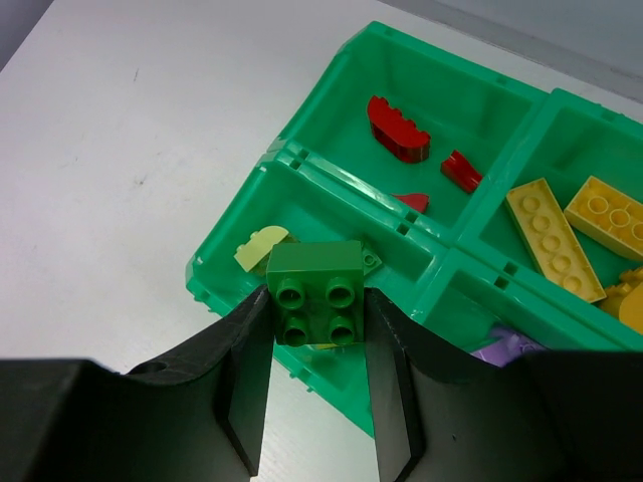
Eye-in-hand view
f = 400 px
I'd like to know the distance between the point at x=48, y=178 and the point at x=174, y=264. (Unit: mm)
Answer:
202 millimeters or so.
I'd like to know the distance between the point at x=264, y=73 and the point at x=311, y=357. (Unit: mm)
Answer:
289 millimeters or so.
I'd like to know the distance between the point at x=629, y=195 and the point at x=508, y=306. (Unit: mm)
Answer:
129 millimeters or so.
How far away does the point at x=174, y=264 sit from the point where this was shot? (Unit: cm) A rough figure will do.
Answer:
Maybe 38 centimeters.
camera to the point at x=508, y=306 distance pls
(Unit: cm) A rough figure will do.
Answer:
Roughly 24 centimeters from the viewpoint.
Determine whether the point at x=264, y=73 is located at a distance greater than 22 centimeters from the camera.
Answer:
Yes.
